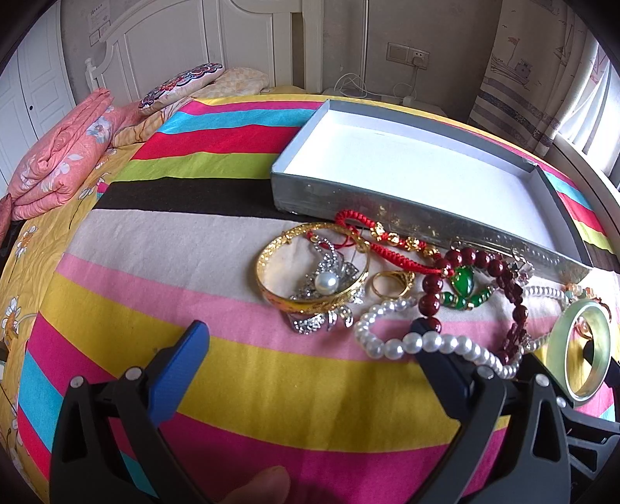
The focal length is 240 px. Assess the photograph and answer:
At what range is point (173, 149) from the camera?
0.238m

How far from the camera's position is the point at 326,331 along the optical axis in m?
0.113

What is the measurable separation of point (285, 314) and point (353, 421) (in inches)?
2.51

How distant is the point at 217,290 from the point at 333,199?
86 mm

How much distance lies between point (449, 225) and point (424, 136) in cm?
16.4

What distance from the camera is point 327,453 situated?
77mm

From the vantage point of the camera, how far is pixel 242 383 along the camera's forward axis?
0.319 feet

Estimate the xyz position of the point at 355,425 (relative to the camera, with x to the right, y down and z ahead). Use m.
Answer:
(0.021, 0.078, 0.085)

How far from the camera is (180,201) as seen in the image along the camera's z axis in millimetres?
176

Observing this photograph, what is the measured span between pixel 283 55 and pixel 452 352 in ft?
3.593

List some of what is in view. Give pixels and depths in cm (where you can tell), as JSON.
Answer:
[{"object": "pearl necklace", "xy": [423, 342]}, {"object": "striped bed cover", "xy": [155, 280], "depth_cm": 13.1}, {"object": "silver pearl brooch", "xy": [326, 287], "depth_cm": 11.4}, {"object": "gold ring", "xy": [390, 281]}, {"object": "gold bangle", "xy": [310, 272]}, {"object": "red cord bracelet", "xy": [396, 258]}]

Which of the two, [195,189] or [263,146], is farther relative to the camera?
[263,146]

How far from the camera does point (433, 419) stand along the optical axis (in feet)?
0.272

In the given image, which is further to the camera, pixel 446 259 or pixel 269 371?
pixel 446 259

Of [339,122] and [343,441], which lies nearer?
[343,441]

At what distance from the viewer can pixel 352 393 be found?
0.095 metres

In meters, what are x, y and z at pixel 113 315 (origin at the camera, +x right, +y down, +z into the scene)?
(-0.129, 0.041, 0.114)

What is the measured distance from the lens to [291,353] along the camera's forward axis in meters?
0.107
